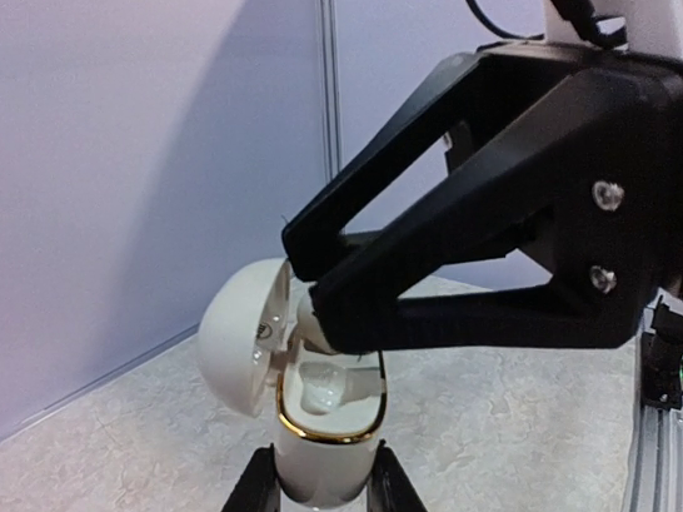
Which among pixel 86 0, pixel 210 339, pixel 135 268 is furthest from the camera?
pixel 135 268

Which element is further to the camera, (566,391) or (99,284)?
(99,284)

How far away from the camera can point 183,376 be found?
0.610m

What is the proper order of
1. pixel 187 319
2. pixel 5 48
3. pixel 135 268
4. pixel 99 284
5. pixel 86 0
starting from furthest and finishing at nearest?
pixel 187 319, pixel 135 268, pixel 99 284, pixel 86 0, pixel 5 48

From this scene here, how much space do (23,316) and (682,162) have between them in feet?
2.235

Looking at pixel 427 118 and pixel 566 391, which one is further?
pixel 566 391

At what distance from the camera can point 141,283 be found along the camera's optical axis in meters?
0.657

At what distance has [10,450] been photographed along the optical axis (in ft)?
1.396

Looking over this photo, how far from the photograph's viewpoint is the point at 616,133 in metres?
0.063

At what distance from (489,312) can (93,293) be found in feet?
2.131

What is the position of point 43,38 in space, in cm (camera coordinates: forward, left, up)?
(42.7, 40.4, 29.6)

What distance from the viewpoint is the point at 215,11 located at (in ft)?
2.154

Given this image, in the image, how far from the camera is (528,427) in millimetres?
487

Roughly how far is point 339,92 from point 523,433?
2.682ft

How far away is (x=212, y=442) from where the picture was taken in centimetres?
48.8

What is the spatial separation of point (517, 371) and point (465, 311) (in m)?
0.582

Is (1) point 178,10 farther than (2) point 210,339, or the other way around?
(1) point 178,10

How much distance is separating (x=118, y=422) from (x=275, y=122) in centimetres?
64.2

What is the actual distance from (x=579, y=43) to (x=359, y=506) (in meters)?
0.448

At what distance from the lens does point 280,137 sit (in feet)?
2.865

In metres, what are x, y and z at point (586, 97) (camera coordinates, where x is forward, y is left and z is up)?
(0.067, -0.046, 0.029)

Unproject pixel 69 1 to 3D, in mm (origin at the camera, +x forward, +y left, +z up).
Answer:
(440, 381, 359)

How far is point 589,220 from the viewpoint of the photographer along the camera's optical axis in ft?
0.255
